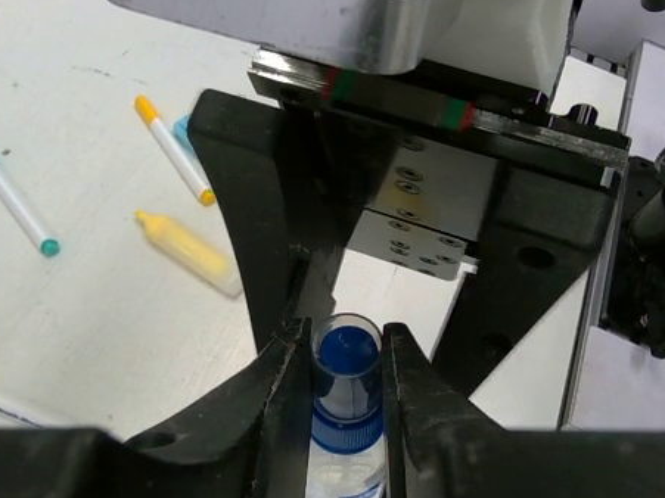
- At what distance from the camera does the spot at (320, 271) appear? Answer in centimeters. Round it. Spell it out.
- Eighteen centimetres.
- At what distance from the camera does the spot at (43, 341) appear? Answer in centimeters. Round it. Spell it out.
- Forty-one centimetres.
- At what distance from the camera does the spot at (19, 293) appear? Answer in centimeters. Round it. Spell it out.
- Forty-two centimetres.
